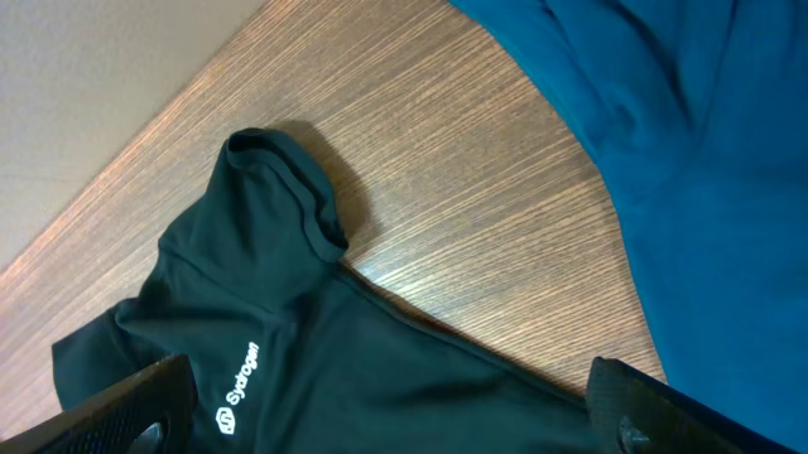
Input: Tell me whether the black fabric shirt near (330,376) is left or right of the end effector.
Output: left
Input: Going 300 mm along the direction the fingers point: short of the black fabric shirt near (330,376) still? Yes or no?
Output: no
